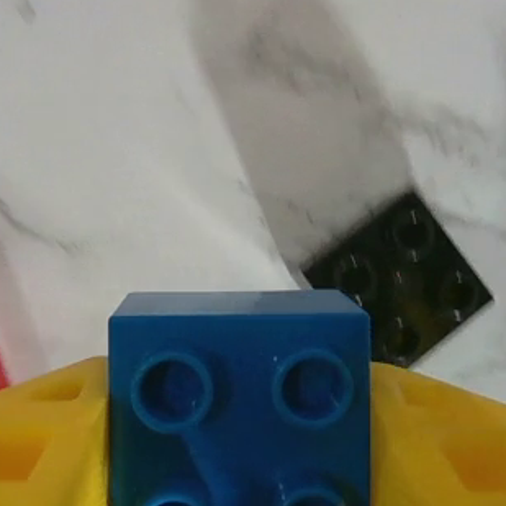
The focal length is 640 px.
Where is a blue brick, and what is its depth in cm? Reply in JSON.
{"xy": [238, 477], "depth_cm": 7.7}
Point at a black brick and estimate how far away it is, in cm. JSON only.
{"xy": [402, 272], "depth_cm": 13.9}
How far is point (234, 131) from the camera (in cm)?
16.0
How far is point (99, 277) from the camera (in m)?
0.153
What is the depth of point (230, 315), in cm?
7.9
